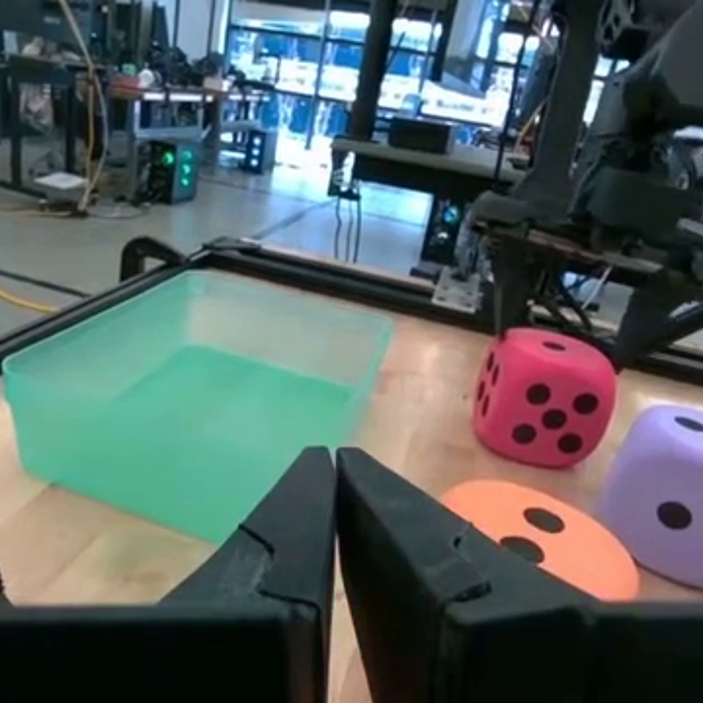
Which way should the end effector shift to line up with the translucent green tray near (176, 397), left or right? left
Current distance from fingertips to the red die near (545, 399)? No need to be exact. 15 inches
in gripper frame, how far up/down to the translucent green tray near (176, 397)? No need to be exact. 5 inches down
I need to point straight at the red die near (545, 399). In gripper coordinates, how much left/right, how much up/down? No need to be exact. 7 inches to the right / 5 inches down
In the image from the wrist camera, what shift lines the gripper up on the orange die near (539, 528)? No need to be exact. 4 inches to the right / 4 inches down
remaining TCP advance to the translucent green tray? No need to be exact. 14 inches
